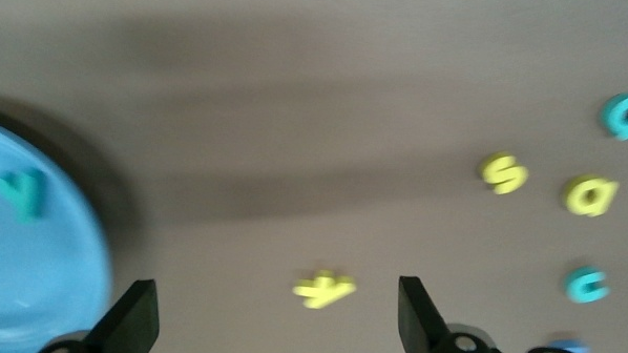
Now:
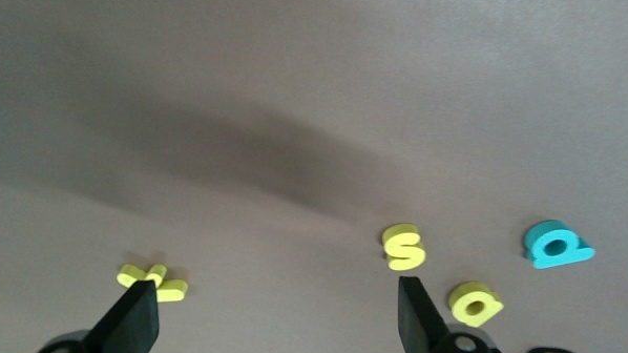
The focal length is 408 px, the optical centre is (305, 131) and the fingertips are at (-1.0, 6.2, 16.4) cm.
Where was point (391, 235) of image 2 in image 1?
[484, 167]
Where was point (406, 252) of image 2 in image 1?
[507, 174]
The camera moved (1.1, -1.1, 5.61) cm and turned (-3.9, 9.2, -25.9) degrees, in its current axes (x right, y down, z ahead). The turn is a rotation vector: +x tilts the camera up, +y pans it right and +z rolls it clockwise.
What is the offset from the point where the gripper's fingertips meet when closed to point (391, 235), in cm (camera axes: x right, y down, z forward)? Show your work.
In image 1: (484, 167)
Lens distortion: small
Corrected for the turn = (484, 167) rotated by (3.9, -9.2, 25.9) degrees = (386, 195)
Shift in y = 195 − 235 = -40 px
Pixels from centre = 195 − 131 = 64 px
Depth = (focal length × move down − pixels from centre × move ahead) / shift = (408 × (-1.1) − 64 × 5.61) / (-40) = (-448.8 − 359.04) / (-40) = -807.84 / (-40) = 20.2 cm
Right of the camera = (x − centre x) × depth / focal length = (391 − 305) × 20.2 / 408 = 4.3 cm
Down from the camera = (y − centre y) × depth / focal length = (235 − 131) × 20.2 / 408 = 5.1 cm
From the fingertips = (right, down, depth) − fingertips = (4.3, 5.1, 20.2) − (-1.0, 6.2, 16.4) = (5.3, -1.1, 3.8) cm
If I closed now, would that point be between the fingertips? no
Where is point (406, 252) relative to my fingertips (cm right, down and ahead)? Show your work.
In image 1: (507, 174)
Lens distortion: small
Corrected for the turn = (507, 174) rotated by (3.9, -9.2, 25.9) degrees = (402, 209)
Shift in y = 209 − 252 = -43 px
Pixels from centre = 209 − 131 = 78 px
Depth = (focal length × move down − pixels from centre × move ahead) / shift = (408 × (-1.1) − 78 × 5.61) / (-43) = (-448.8 − 437.58) / (-43) = -886.38 / (-43) = 20.6 cm
Right of the camera = (x − centre x) × depth / focal length = (406 − 305) × 20.6 / 408 = 5.1 cm
Down from the camera = (y − centre y) × depth / focal length = (252 − 131) × 20.6 / 408 = 6.1 cm
From the fingertips = (right, down, depth) − fingertips = (5.1, 6.1, 20.6) − (-1.0, 6.2, 16.4) = (6.1, -0.1, 4.2) cm
If I closed now, would that point be between the fingertips? no
